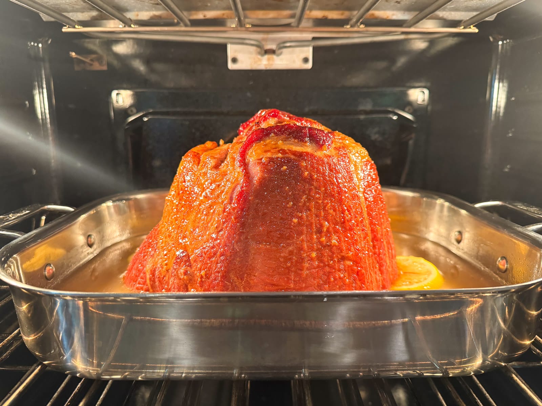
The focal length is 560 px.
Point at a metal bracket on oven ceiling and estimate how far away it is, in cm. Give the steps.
Location: (270, 54)
Endpoints: (227, 56), (311, 52)
Span in the image = √((311 - 227)² + (56 - 52)²) = 84 px
Physical span ≈ 10.7 cm
Distance = focal length × physical span / span in the image = 560 × 10.7 / 84 = 71.3 cm
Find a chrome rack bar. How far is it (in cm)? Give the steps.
Location: (270, 28)
Endpoints: (62, 28), (475, 32)
Span in the image = √((475 - 62)² + (32 - 28)²) = 413 px
Physical span ≈ 46.6 cm
Distance = focal length × physical span / span in the image = 560 × 46.6 / 413 = 63.2 cm
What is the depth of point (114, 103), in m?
0.72
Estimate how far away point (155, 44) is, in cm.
71.1
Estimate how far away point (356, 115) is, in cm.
73.3
